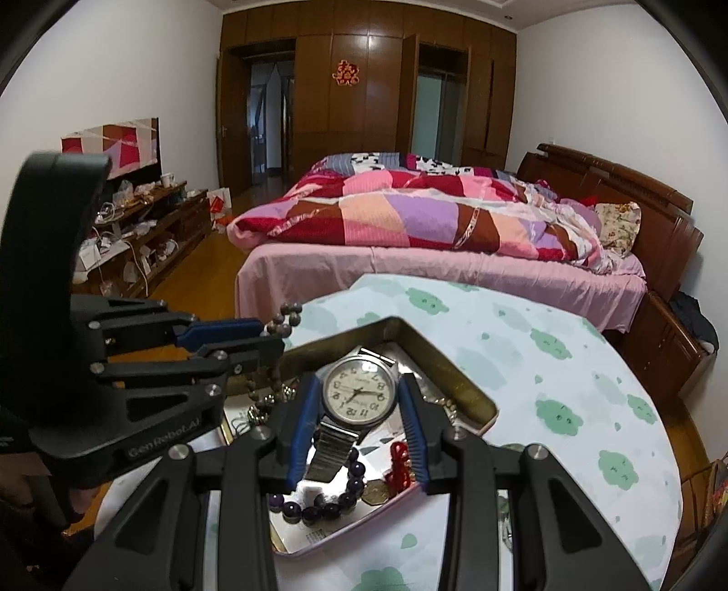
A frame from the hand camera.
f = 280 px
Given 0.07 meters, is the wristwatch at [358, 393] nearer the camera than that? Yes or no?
no
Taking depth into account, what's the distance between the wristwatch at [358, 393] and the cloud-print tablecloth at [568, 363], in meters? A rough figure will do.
0.32
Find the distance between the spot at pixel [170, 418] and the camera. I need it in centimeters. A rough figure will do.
8
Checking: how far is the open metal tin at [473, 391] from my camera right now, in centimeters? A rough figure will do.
22
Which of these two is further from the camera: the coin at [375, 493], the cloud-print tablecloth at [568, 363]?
cloud-print tablecloth
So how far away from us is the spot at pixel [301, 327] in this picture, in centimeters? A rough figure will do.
32
